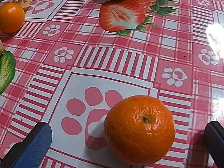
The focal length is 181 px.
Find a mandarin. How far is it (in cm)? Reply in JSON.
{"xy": [139, 129], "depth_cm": 8.2}
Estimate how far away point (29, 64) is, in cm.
14.8
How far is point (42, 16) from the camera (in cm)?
19.1
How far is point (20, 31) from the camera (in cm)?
17.8
